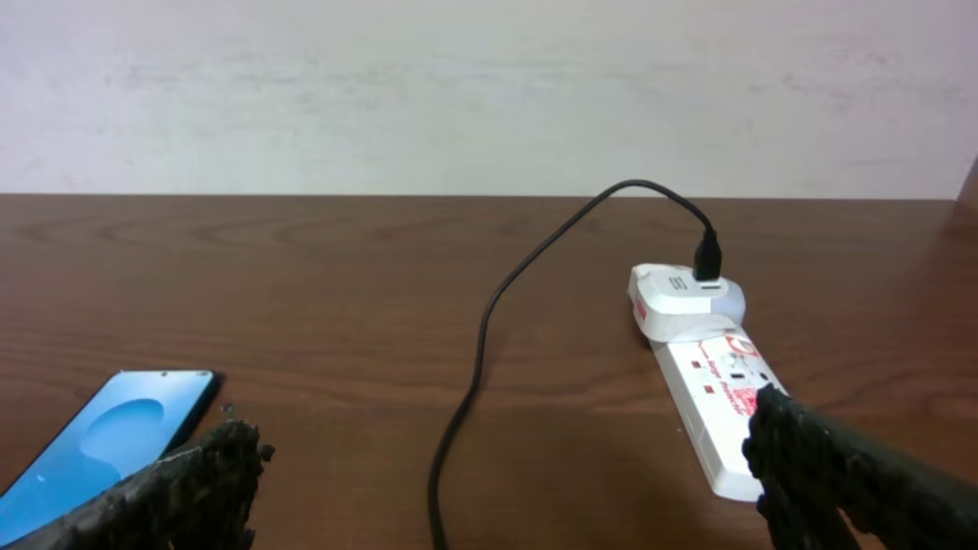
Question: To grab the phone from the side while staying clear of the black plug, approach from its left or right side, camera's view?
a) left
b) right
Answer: a

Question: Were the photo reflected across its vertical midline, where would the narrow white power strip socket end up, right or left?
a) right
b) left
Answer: b

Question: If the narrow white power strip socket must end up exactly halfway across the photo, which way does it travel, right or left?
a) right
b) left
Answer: b

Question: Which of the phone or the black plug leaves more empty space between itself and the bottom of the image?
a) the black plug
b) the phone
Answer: a

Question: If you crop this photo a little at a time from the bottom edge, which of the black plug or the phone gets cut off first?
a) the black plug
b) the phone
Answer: b

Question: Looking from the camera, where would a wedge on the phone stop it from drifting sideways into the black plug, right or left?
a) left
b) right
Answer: b

